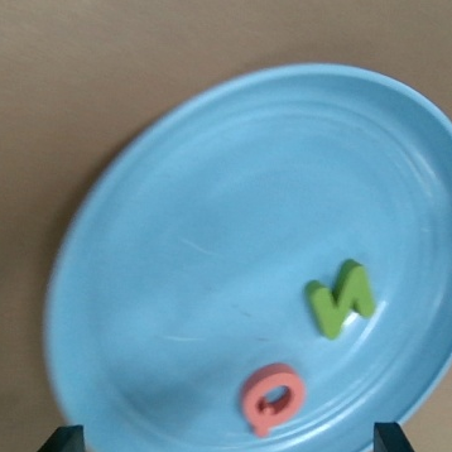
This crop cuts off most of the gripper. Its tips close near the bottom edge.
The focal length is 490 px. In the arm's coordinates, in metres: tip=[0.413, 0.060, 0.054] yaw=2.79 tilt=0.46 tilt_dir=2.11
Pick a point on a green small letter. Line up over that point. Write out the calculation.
Green small letter: pixel (352, 289)
Where the gripper would land: (189, 346)
Error right in the image ≈ 0.077 m
Error up in the image ≈ 0.016 m
Image right, in the arm's axes = (cos(yaw), sin(yaw)) = (cos(2.79), sin(2.79)) = (-0.939, 0.344)
Image up, in the arm's axes = (-sin(yaw), cos(yaw)) = (-0.344, -0.939)
Move = error right · image right + error up · image up = 0.077 · (-0.939, 0.344) + 0.016 · (-0.344, -0.939) = (-0.078, 0.011) m
Goal = tip + move = (0.413, 0.060) + (-0.078, 0.011) = (0.335, 0.071) m
Length of the move = √((-0.078)² + 0.011²) = 0.079 m
Already lined up (within 0.02 m)? 0.079 ≥ 0.02, so no
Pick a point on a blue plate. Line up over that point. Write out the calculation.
Blue plate: pixel (293, 171)
Where the gripper would land: (189, 346)
Error right in the image ≈ 0.049 m
Error up in the image ≈ 0.072 m
Image right, in the arm's axes = (cos(yaw), sin(yaw)) = (cos(2.79), sin(2.79)) = (-0.939, 0.344)
Image up, in the arm's axes = (-sin(yaw), cos(yaw)) = (-0.344, -0.939)
Move = error right · image right + error up · image up = 0.049 · (-0.939, 0.344) + 0.072 · (-0.344, -0.939) = (-0.071, -0.051) m
Goal = tip + move = (0.413, 0.060) + (-0.071, -0.051) = (0.342, 0.009) m
Length of the move = √((-0.071)² + (-0.051)²) = 0.087 m
Already lined up (within 0.02 m)? 0.087 ≥ 0.02, so no
